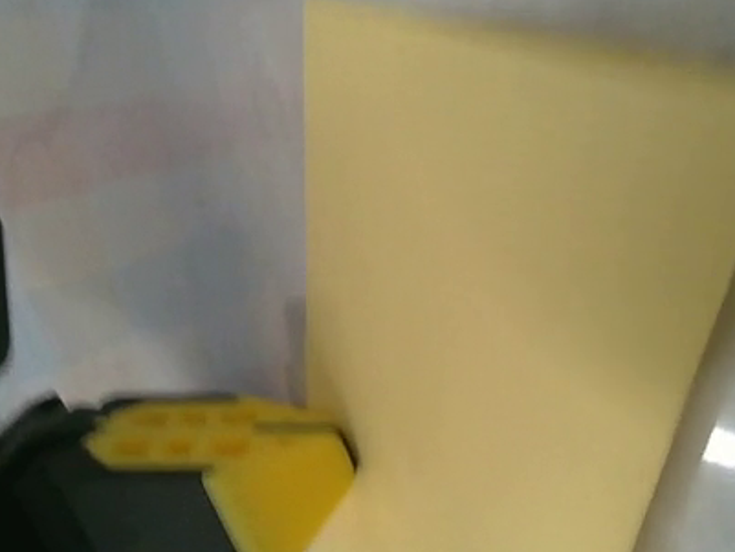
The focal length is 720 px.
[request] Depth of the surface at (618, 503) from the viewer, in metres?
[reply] ~0.123 metres
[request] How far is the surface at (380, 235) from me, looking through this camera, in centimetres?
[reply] ~15.2 centimetres
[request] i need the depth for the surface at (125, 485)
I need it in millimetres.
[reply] ~155 millimetres
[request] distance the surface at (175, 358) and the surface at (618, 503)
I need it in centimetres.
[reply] ~18.1 centimetres
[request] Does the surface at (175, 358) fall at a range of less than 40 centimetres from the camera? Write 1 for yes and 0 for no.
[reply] 1
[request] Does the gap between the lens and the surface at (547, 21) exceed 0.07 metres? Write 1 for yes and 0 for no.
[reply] 1
